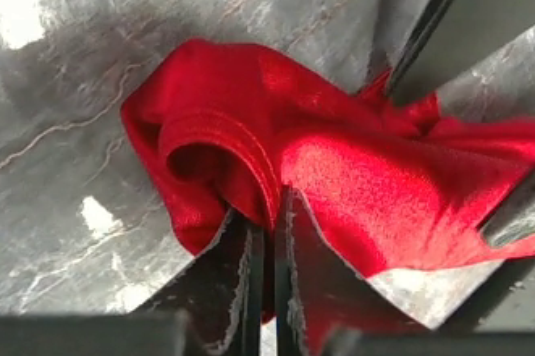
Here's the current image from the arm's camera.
Q: i need the depth for the red cloth at (x=231, y=123)
a. 2.9 centimeters
b. 13.1 centimeters
c. 27.7 centimeters
d. 6.2 centimeters
A: b
Q: sideways offset the red cloth at (x=231, y=123) vs gripper
In cm, please.
A: Left by 0.8 centimeters
